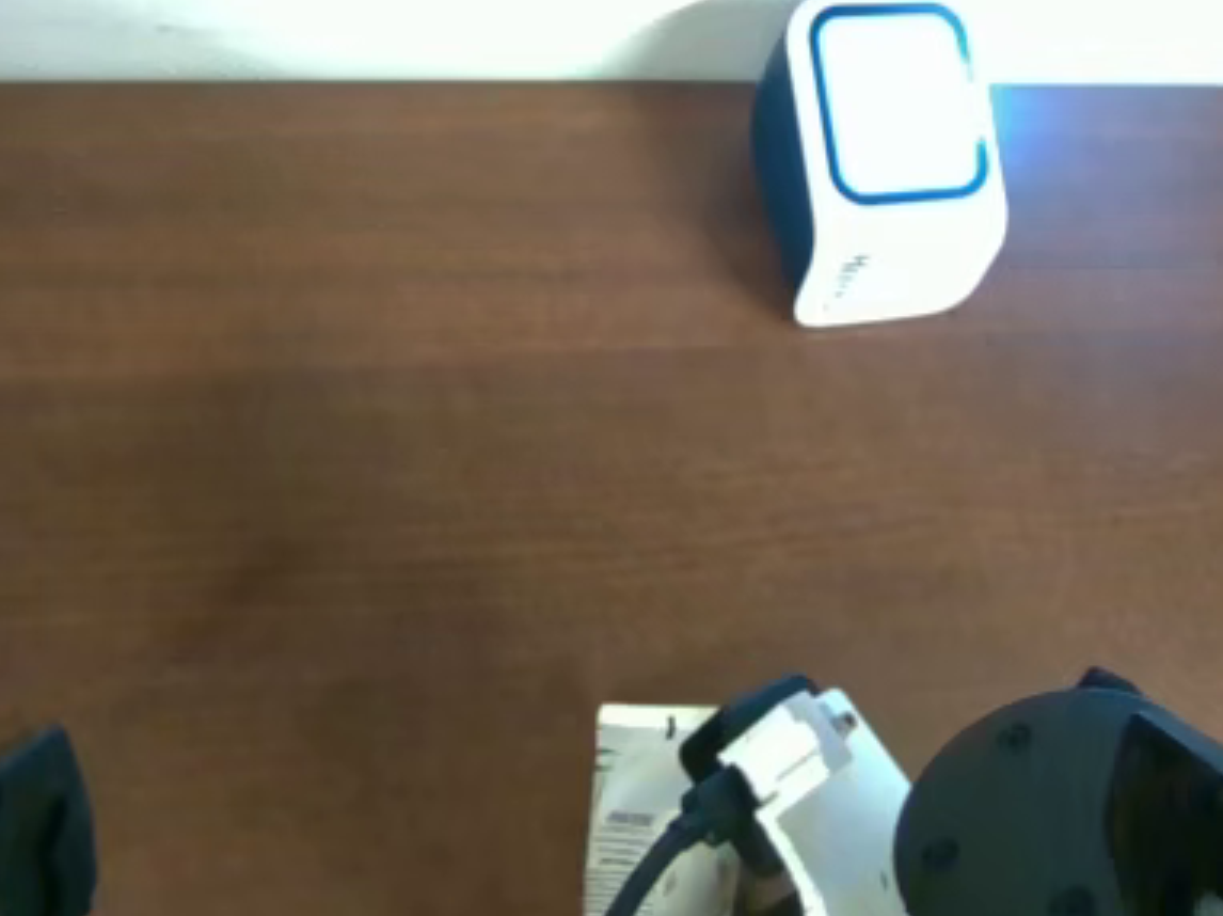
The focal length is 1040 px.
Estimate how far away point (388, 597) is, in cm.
40.2
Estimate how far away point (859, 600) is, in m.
0.432
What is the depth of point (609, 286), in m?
0.476
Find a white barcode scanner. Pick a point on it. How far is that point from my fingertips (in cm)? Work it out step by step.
Where the fingertips would meet: pixel (597, 782), depth ≈ 9.5 cm
White barcode scanner: pixel (875, 152), depth ≈ 44.1 cm
Forward = object depth - fingertip depth = 44.1 - 9.5 = 34.6 cm
Right of the fingertips ≈ 11.4 cm
Down from the fingertips ≈ -14.5 cm
Total distance = √(forward² + right² + down²) = √(34.6² + 11.4² + (-14.5)²) = 39.2 cm
